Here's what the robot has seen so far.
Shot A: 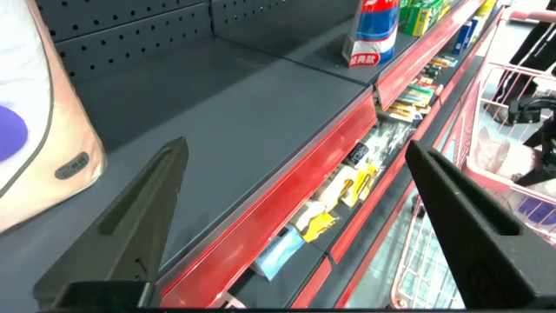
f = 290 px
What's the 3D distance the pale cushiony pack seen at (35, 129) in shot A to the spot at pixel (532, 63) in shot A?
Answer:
I get 91.7 inches.
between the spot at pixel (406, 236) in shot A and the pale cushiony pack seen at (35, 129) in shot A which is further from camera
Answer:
That's the spot at pixel (406, 236) in shot A.
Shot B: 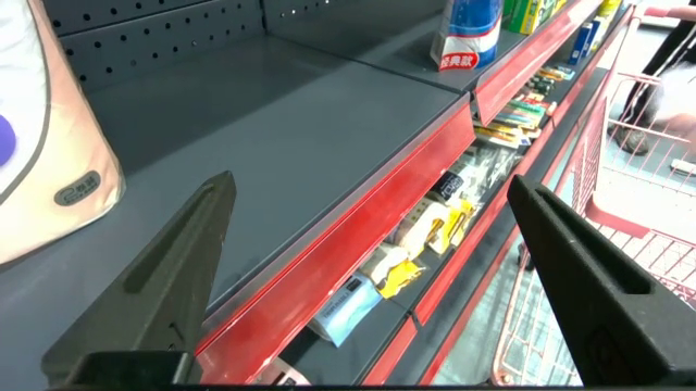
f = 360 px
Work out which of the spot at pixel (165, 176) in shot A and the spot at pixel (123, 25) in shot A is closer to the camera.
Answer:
It looks like the spot at pixel (165, 176) in shot A is nearer.
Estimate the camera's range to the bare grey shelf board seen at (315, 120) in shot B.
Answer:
The bare grey shelf board seen at (315, 120) in shot B sits about 13.1 inches away.
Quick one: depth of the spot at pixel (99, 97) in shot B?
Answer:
Looks like 15.2 inches.
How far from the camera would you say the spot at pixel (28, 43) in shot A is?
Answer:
Its depth is about 7.0 inches.
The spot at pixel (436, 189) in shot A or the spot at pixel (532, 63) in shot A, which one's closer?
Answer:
The spot at pixel (436, 189) in shot A is closer to the camera.
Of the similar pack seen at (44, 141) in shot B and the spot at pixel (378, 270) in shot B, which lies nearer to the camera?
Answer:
the similar pack seen at (44, 141) in shot B
